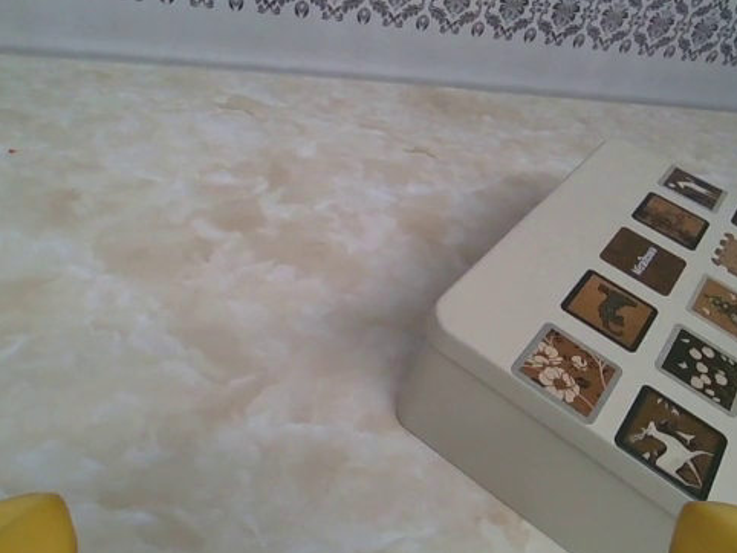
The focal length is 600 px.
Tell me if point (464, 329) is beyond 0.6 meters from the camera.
No.

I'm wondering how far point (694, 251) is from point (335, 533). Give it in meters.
0.246 meters.

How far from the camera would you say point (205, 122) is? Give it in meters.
0.483 meters.

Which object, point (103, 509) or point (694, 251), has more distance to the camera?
Point (694, 251).

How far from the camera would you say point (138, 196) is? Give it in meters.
0.407 meters.

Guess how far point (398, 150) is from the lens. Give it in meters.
0.509 meters.

